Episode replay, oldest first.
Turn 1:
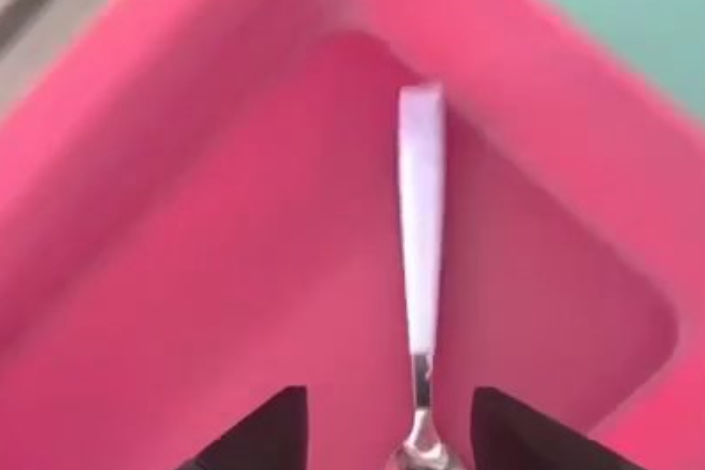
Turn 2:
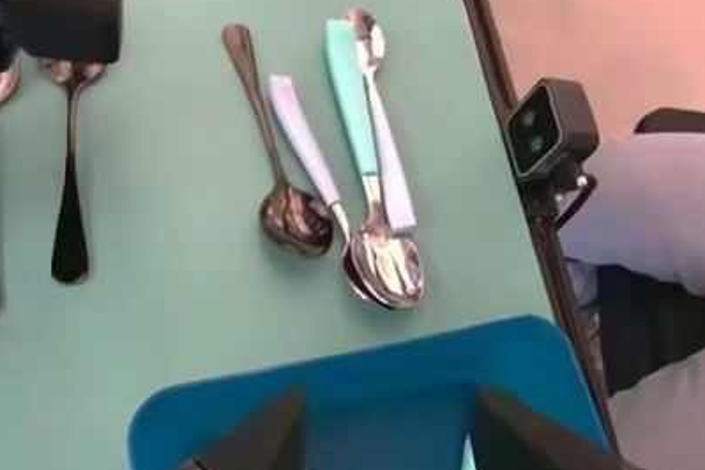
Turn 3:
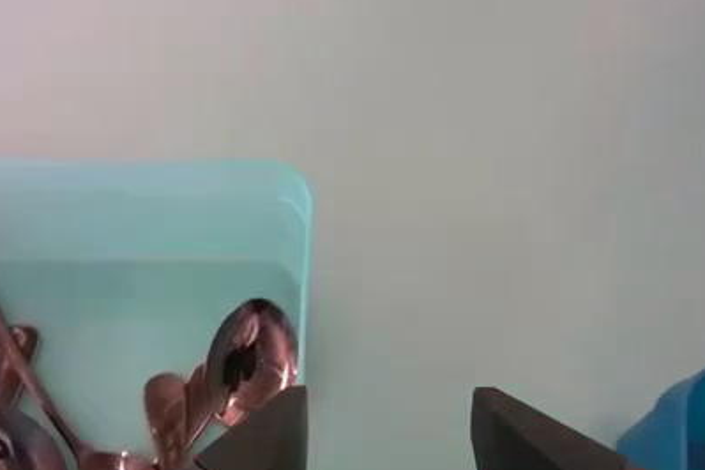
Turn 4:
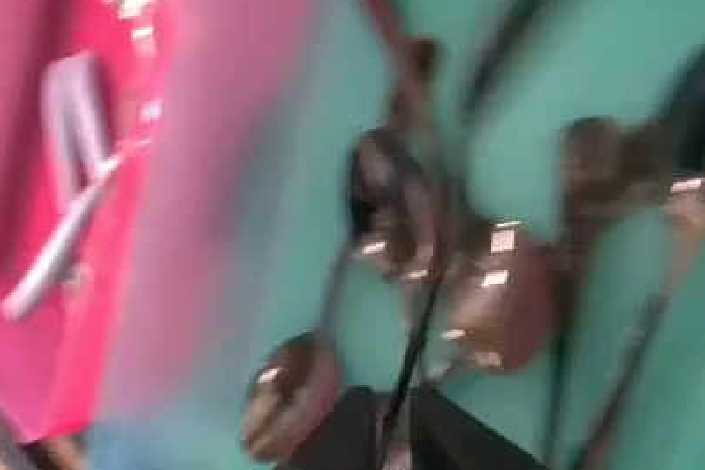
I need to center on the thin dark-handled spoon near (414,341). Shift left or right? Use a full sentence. From the hand's current position, the thin dark-handled spoon near (414,341) is to the right.
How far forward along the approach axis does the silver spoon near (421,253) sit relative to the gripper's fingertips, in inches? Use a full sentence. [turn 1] Along the gripper's pointing direction, the silver spoon near (421,253) lies ahead of the fingertips by 3.3 inches.
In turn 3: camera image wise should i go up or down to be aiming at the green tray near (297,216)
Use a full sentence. Judging by the wrist camera, the tool tip reaches alignment with the green tray near (297,216) by moving up.
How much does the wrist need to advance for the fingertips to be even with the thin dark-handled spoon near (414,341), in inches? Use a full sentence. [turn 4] The approach depth from the fingertips to the thin dark-handled spoon near (414,341) is about 3.8 inches.
